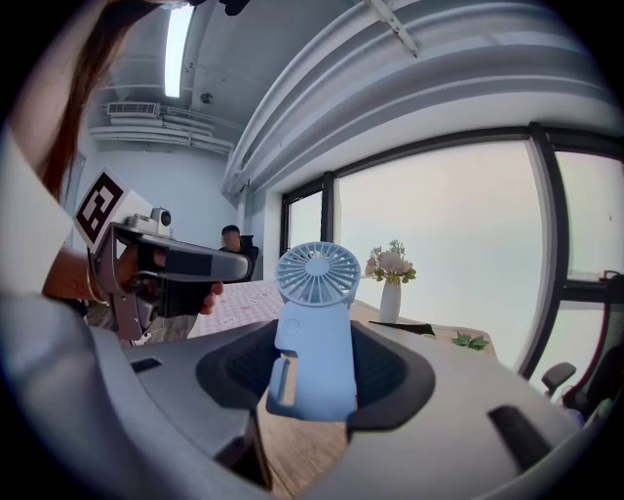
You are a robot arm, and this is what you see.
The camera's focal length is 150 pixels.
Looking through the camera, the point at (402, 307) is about 943 mm away.
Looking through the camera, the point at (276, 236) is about 2103 mm away.
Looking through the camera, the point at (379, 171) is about 1069 mm away.
